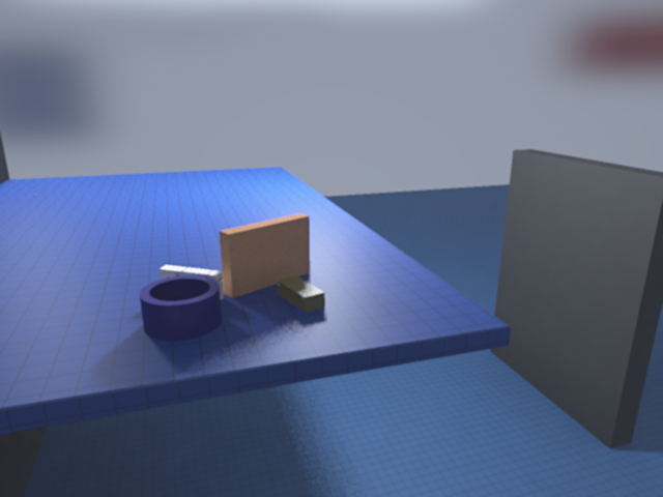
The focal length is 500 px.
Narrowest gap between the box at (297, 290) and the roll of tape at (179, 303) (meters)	0.098 m
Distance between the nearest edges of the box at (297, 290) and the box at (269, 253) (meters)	0.033 m
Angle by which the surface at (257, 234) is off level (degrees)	89 degrees
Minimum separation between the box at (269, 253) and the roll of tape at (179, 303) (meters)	0.045 m
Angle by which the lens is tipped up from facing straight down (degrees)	72 degrees
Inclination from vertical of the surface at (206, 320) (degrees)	0 degrees
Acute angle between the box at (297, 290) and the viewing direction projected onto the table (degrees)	34 degrees
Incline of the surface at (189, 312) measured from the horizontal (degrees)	90 degrees
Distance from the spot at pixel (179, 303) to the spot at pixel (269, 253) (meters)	0.195 m
